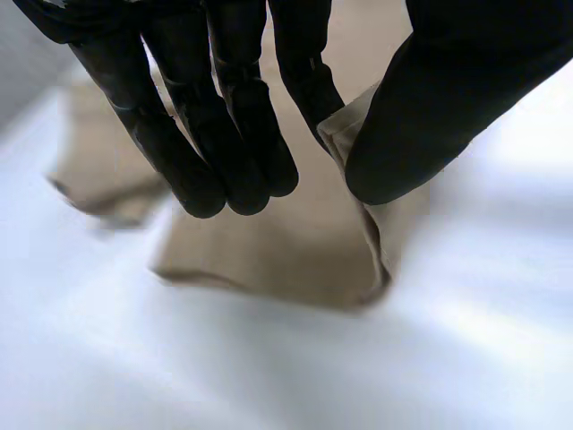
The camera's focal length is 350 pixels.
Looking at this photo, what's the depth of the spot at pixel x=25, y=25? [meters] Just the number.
0.615
